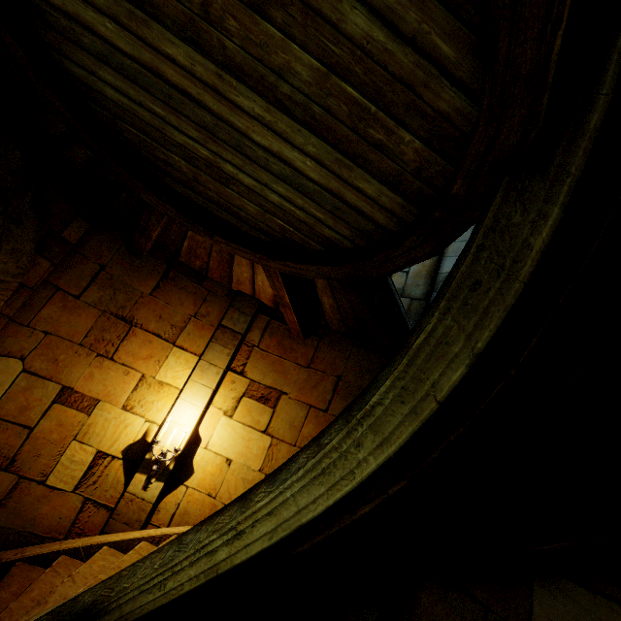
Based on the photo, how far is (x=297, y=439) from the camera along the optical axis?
5180 millimetres

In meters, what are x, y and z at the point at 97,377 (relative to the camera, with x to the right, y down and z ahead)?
(-3.47, 1.10, 5.06)

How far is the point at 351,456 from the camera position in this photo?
2.11 meters

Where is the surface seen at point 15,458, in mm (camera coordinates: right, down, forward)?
(-4223, 2115, 4438)

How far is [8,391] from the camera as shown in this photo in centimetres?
446

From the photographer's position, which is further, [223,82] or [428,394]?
[223,82]

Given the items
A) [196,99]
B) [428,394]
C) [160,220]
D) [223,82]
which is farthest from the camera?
[160,220]

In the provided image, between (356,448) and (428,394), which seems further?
(356,448)

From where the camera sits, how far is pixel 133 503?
15.4 feet

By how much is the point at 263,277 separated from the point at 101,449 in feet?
12.2

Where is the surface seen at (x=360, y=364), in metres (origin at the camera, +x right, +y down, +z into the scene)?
(0.89, 0.95, 5.50)

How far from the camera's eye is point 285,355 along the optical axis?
5.87 m

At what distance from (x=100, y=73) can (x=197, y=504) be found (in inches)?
217

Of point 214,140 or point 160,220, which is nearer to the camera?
point 214,140

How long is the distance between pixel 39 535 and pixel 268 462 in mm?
3316

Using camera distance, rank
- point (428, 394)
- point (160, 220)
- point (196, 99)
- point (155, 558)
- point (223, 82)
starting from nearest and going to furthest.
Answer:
point (428, 394) → point (223, 82) → point (196, 99) → point (155, 558) → point (160, 220)

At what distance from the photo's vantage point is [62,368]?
15.9 feet

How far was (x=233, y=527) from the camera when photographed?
7.68 ft

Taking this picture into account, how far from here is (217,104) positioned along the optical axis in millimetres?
2207

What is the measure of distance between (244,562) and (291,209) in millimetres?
3031

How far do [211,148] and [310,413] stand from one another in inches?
166

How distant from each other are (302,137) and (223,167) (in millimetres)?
930

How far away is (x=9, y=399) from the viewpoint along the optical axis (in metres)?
4.46
